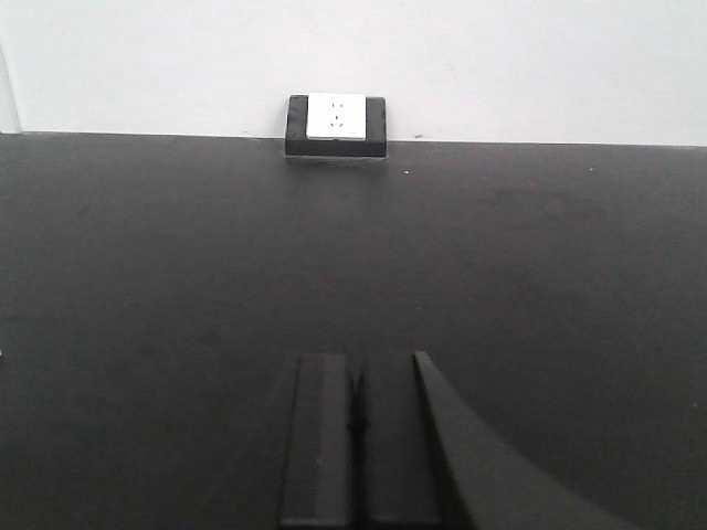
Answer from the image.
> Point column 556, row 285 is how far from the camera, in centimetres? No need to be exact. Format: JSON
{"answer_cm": 48}
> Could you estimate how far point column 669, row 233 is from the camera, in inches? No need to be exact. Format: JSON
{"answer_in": 23}
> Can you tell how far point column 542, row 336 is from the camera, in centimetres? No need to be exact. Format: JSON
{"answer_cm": 42}
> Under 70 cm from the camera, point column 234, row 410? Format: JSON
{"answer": true}
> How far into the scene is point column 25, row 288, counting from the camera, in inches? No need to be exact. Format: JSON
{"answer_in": 18}
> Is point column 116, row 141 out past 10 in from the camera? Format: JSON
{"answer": true}
